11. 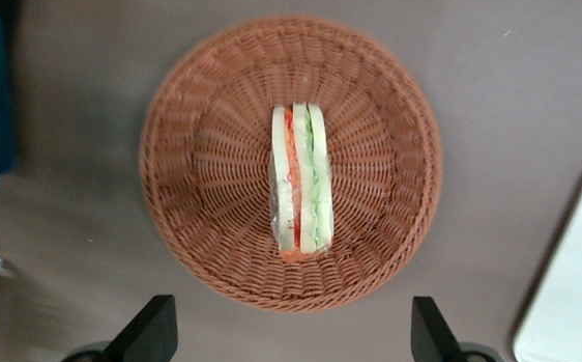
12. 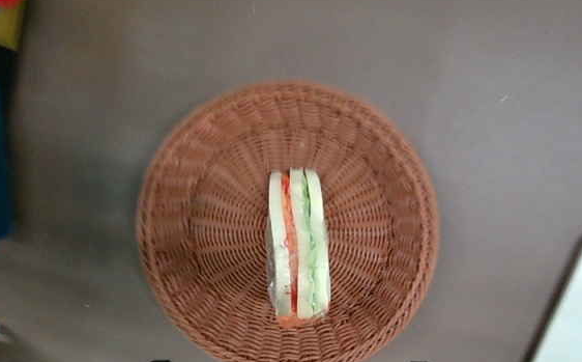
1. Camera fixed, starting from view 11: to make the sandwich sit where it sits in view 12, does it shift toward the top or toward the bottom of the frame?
Toward the bottom
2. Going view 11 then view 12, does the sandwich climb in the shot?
No
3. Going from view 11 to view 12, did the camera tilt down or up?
Up
